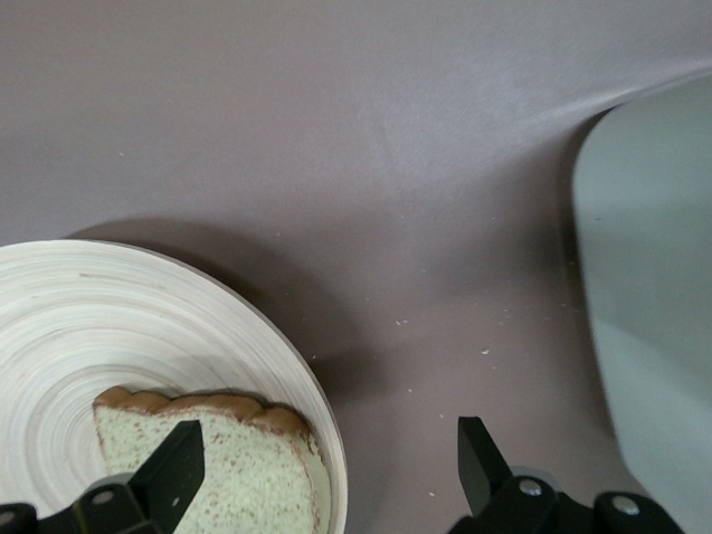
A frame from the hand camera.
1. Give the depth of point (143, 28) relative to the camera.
245 mm.
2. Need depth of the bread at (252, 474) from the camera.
247 mm.
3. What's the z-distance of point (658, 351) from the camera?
187 mm.
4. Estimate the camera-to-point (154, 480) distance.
115 mm.
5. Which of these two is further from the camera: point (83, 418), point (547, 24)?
Point (83, 418).
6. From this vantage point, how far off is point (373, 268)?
265 mm.
